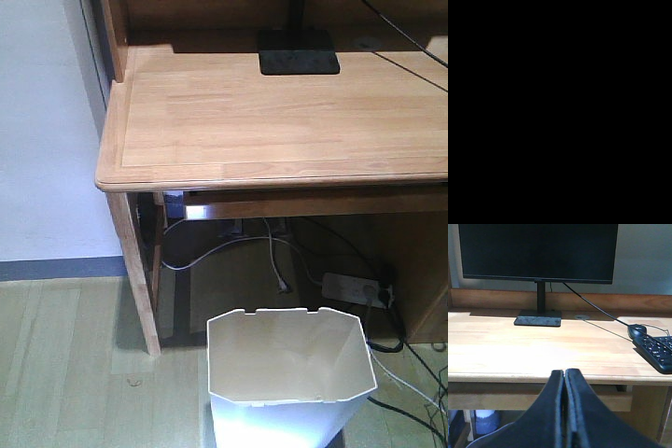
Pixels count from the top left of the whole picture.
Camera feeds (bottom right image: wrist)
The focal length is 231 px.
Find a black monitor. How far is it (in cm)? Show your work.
Location: (538, 252)
Endpoints: (463, 275), (612, 275)
Size in pixels = 612 - 463 = 149 px
Real size: about 53.7 cm
Depth = focal length * real size / size in pixels = 231 * 53.7 / 149 = 83.3 cm
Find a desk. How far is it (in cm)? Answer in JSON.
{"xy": [509, 350], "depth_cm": 66.2}
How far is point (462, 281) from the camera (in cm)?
102.9
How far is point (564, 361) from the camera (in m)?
0.617
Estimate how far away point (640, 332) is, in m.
0.740
